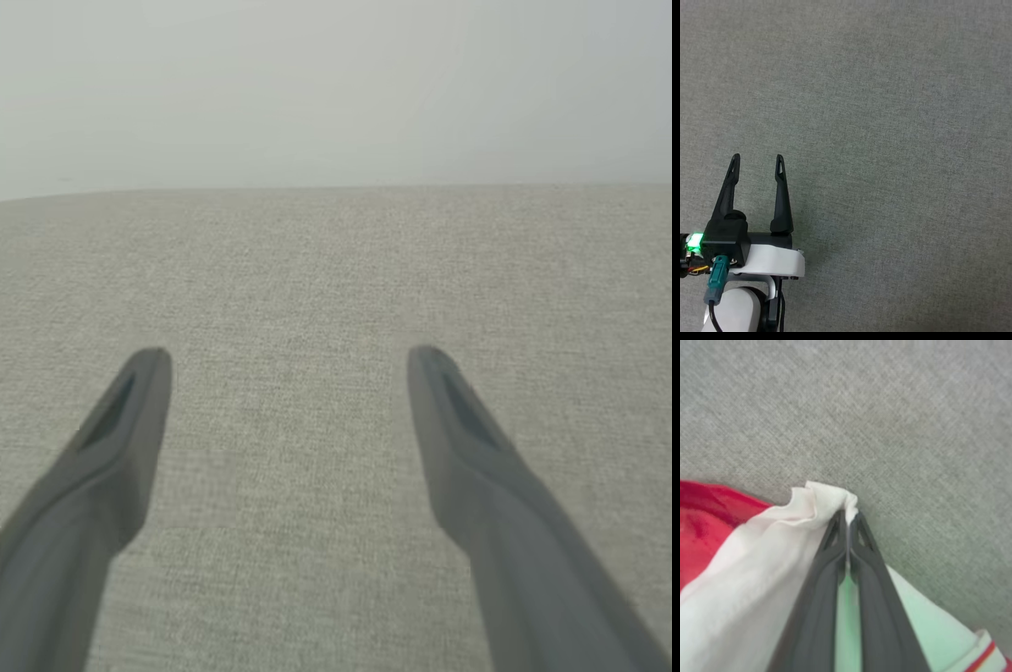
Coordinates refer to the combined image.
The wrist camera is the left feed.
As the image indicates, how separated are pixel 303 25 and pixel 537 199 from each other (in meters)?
0.28

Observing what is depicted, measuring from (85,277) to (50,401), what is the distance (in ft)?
0.33

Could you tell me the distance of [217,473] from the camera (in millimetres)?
197

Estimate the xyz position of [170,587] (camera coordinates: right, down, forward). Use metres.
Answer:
(-0.047, 0.071, 0.167)

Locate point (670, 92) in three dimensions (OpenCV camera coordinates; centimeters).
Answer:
(28.3, -20.7, 50.6)

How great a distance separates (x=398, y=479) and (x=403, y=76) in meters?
0.44

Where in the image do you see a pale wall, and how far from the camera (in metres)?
[389,25], 0.501 metres

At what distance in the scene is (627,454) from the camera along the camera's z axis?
19.3cm

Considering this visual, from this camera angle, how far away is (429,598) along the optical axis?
16.1 cm

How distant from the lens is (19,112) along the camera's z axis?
592 mm

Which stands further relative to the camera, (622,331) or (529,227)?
(529,227)

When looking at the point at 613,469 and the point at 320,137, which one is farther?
the point at 320,137

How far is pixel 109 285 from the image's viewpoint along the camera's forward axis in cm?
30.0

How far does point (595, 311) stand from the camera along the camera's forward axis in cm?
25.2

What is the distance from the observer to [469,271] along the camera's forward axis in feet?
0.94

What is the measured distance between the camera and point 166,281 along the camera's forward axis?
0.30 m

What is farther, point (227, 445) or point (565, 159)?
point (565, 159)

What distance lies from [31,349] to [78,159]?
0.43 metres
